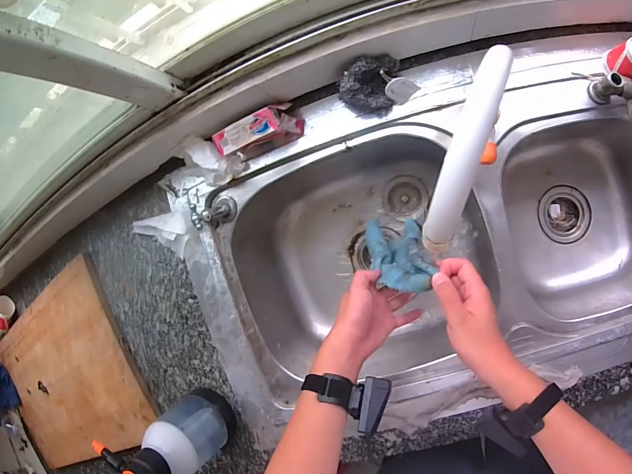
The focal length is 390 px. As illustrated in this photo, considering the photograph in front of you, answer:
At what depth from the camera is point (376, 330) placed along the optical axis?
488 mm

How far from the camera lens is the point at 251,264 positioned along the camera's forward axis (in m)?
0.661

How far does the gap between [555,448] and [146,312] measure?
0.687 metres

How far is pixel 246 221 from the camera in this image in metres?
0.655

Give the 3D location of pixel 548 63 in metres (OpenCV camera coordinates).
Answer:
(0.325, -0.275, 0.460)

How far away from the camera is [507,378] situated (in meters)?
0.346

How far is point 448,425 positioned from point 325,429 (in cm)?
25.5

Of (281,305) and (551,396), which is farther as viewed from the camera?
(281,305)

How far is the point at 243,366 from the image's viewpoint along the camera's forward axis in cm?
62.6

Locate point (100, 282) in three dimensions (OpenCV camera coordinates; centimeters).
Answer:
(-44.1, 7.3, 70.0)

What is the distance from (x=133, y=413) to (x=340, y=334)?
1.724 feet

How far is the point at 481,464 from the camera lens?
51.7 cm

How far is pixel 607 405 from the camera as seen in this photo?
1.019 meters

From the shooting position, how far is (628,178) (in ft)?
1.732

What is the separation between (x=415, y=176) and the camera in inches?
28.31

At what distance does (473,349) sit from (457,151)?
231 mm

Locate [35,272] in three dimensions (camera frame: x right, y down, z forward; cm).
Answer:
(-67.9, 5.0, 75.6)

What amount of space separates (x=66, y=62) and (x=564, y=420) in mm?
634

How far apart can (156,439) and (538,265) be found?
71.0cm
